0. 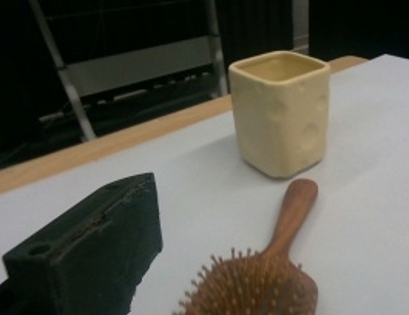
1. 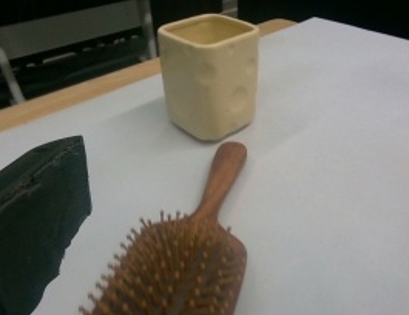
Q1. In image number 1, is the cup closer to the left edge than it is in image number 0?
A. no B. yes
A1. B

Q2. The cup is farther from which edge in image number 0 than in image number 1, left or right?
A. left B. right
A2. A

